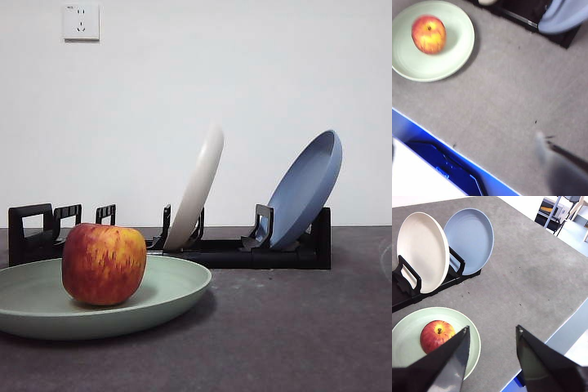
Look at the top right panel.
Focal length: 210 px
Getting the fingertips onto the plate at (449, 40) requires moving 3.9 centimetres left, 2.4 centimetres up and 38.6 centimetres forward.
